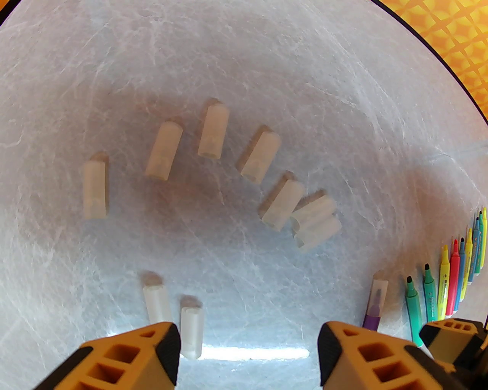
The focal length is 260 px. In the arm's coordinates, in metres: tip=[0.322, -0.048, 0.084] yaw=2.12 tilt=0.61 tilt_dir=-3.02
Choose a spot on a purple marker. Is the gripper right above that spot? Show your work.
Purple marker: at (378, 289)
Going straight down, the gripper lands at: (197, 281)
Error right in the picture ~ 0.171 m
Error up in the picture ~ -0.026 m
Picture right, in the arm's axes = (cos(yaw), sin(yaw)) = (cos(2.12), sin(2.12)) = (-0.522, 0.853)
Picture up, in the arm's axes = (-sin(yaw), cos(yaw)) = (-0.853, -0.522)
Move = error right * picture right + error up * picture up = 0.171 * (-0.522, 0.853) + (-0.026) * (-0.853, -0.522) = (-0.067, 0.159) m
Goal = tip + move = (0.322, -0.048) + (-0.067, 0.159) = (0.255, 0.111) m
Distance to move = sqrt((-0.067)**2 + 0.159**2) = 0.173 m
Lined up (within 0.02 m)? 0.173 >= 0.02, so no
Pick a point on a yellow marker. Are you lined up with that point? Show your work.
Yellow marker: at (444, 263)
Going straight down, the gripper lands at: (197, 281)
Error right in the picture ~ 0.311 m
Error up in the picture ~ -0.019 m (measured parallel to the ground, though from here the point appears above the landing spot)
Picture right, in the arm's axes = (cos(yaw), sin(yaw)) = (cos(2.12), sin(2.12)) = (-0.522, 0.853)
Picture up, in the arm's axes = (-sin(yaw), cos(yaw)) = (-0.853, -0.522)
Move = error right * picture right + error up * picture up = 0.311 * (-0.522, 0.853) + (-0.019) * (-0.853, -0.522) = (-0.146, 0.275) m
Goal = tip + move = (0.322, -0.048) + (-0.146, 0.275) = (0.176, 0.227) m
Distance to move = sqrt((-0.146)**2 + 0.275**2) = 0.311 m
Lined up (within 0.02 m)? 0.311 >= 0.02, so no
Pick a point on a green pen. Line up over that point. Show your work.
Green pen: at (412, 295)
Going straight down, the gripper lands at: (197, 281)
Error right in the picture ~ 0.226 m
Error up in the picture ~ -0.045 m
Picture right, in the arm's axes = (cos(yaw), sin(yaw)) = (cos(2.12), sin(2.12)) = (-0.522, 0.853)
Picture up, in the arm's axes = (-sin(yaw), cos(yaw)) = (-0.853, -0.522)
Move = error right * picture right + error up * picture up = 0.226 * (-0.522, 0.853) + (-0.045) * (-0.853, -0.522) = (-0.080, 0.216) m
Goal = tip + move = (0.322, -0.048) + (-0.080, 0.216) = (0.242, 0.168) m
Distance to move = sqrt((-0.080)**2 + 0.216**2) = 0.230 m
Lined up to begin with (within 0.02 m)? 0.230 >= 0.02, so no
